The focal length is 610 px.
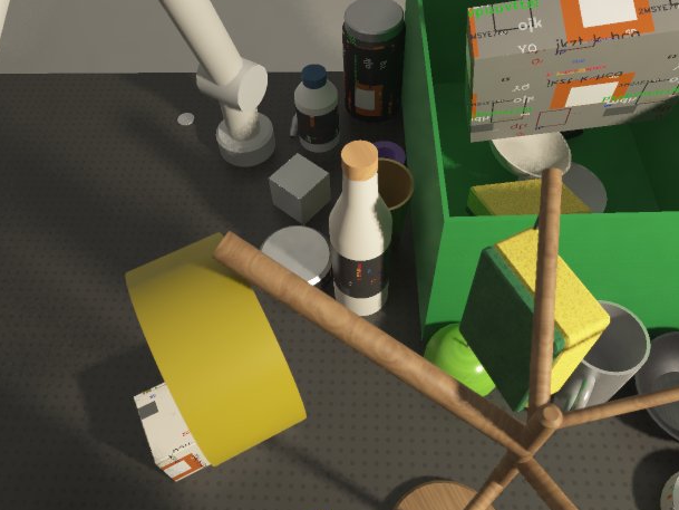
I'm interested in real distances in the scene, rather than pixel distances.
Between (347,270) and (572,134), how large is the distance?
1.280 ft

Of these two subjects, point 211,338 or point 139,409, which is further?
point 139,409

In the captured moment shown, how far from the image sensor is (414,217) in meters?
0.71

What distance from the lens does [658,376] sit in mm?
620

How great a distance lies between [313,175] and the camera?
71.8cm

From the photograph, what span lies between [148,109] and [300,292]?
27.46 inches

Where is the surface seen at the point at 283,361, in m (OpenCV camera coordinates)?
(-0.024, 0.045, 0.260)

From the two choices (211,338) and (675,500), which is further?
(675,500)

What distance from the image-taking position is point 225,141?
0.78 meters

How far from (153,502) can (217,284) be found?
1.324ft

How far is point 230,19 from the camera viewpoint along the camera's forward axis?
247.3 cm

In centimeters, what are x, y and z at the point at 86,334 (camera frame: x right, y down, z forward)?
(-28.1, 8.8, 67.4)

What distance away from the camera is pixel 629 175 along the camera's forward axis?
0.76 m

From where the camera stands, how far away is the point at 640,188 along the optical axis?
2.465 ft

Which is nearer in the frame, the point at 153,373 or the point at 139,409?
the point at 139,409

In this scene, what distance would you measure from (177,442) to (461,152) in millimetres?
496

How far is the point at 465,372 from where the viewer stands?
56.7 centimetres
